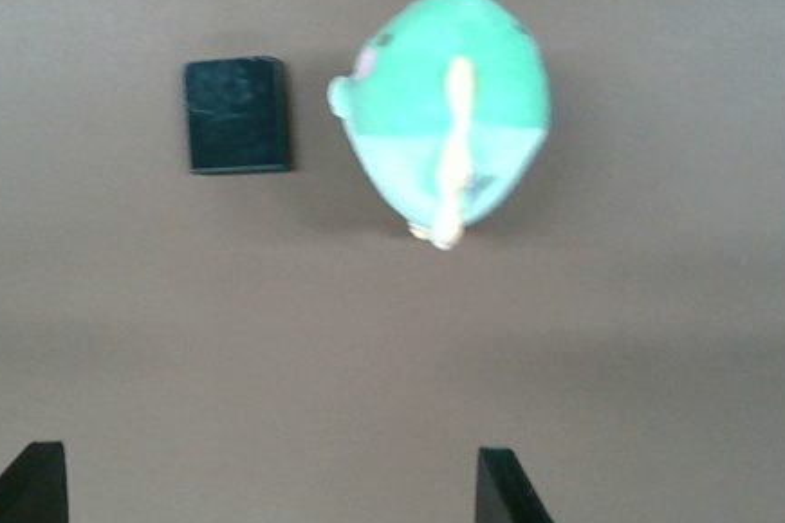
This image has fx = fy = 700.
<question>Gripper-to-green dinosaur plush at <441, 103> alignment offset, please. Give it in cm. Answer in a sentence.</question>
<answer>Shift 7.0 cm to the right and 9.1 cm up.</answer>
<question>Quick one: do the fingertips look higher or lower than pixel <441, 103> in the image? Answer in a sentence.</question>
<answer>The fingertips are lower in the image.</answer>
